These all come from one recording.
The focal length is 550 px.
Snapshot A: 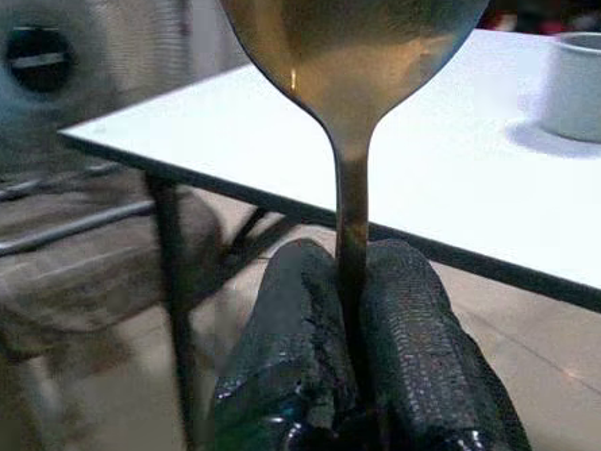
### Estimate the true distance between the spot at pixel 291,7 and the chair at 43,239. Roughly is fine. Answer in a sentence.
The distance is about 841 millimetres.

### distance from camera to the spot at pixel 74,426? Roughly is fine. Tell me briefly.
Depth: 993 millimetres.

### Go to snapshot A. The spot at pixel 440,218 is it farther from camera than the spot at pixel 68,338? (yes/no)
No

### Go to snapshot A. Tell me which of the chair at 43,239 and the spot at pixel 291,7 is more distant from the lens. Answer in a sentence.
I think the chair at 43,239.

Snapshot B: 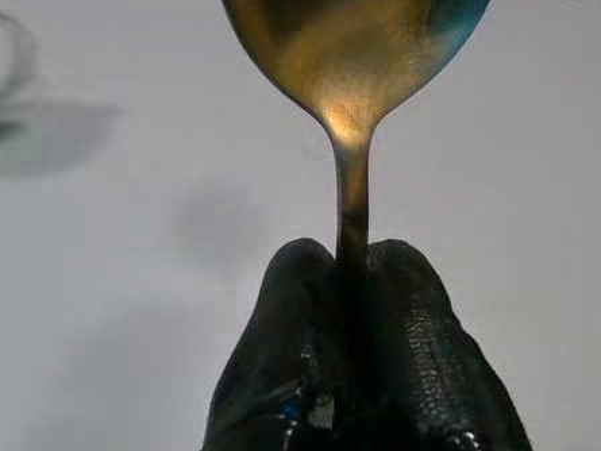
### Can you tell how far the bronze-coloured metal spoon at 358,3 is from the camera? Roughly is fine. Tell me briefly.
Looks like 94 millimetres.

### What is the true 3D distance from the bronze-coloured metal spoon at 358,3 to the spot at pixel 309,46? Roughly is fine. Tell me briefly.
About 11 millimetres.

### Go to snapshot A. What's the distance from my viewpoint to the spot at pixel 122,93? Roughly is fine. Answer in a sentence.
I'd estimate 840 millimetres.

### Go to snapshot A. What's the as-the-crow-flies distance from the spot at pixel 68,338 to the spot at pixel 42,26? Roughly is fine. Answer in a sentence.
I get 452 millimetres.

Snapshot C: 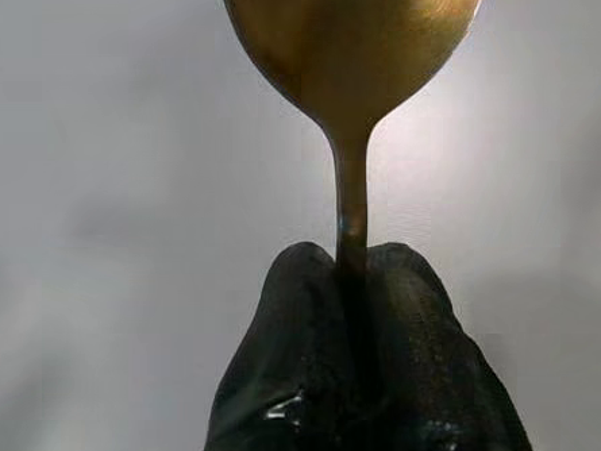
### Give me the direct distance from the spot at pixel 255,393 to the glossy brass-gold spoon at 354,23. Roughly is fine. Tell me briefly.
64 millimetres

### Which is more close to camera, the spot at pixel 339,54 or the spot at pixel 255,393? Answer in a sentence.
The spot at pixel 255,393 is nearer.

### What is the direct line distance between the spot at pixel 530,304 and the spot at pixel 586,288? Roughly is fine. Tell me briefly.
~16 millimetres

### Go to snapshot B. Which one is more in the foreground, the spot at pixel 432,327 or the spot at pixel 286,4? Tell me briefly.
Should be the spot at pixel 432,327.

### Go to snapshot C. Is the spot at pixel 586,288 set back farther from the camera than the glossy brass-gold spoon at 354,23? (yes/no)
Yes

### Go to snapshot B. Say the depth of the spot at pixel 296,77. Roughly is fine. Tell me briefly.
Approximately 96 millimetres.

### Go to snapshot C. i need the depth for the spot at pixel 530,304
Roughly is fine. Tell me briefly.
149 millimetres or so.

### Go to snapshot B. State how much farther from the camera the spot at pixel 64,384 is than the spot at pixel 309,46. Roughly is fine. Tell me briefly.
Estimated 113 millimetres.

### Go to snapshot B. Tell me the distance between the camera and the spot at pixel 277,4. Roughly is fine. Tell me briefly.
92 millimetres from the camera.

